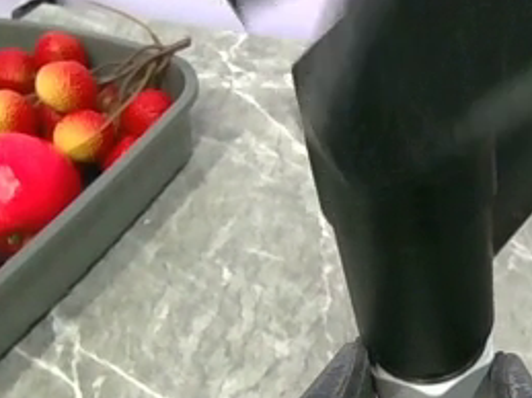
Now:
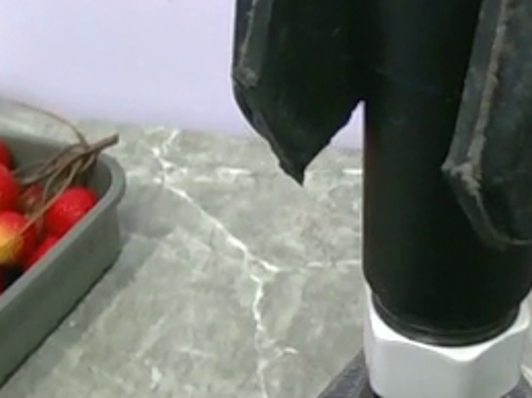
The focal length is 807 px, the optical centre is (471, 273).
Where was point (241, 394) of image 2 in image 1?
[307, 297]
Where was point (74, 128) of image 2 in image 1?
[147, 28]
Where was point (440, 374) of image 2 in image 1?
moved
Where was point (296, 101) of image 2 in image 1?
moved
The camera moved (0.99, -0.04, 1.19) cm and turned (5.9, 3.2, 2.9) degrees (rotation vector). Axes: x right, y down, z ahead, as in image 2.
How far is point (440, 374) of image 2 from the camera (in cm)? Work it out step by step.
Same point in image 1: it moved, so can't triangulate
Depth ~ 10.6 cm
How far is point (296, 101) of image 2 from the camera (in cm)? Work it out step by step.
Same point in image 1: it moved, so can't triangulate
Depth ~ 8.8 cm
